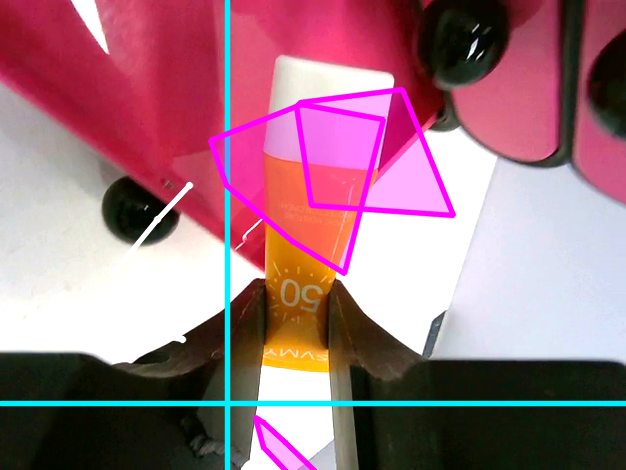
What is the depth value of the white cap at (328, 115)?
Looks like 10.5 centimetres.
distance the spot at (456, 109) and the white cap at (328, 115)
Roughly 12.1 centimetres in a straight line.
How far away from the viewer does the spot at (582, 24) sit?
Approximately 11.1 centimetres.
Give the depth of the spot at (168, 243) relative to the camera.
Estimated at 20.2 centimetres.
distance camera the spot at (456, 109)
Close to 19.8 centimetres.
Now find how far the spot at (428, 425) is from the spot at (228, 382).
Roughly 5.7 centimetres.
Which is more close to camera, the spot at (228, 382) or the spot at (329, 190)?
The spot at (228, 382) sits closer.
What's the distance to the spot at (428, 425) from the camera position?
About 3.2 centimetres from the camera.
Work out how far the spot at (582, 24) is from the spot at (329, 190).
My estimate is 8.8 centimetres.
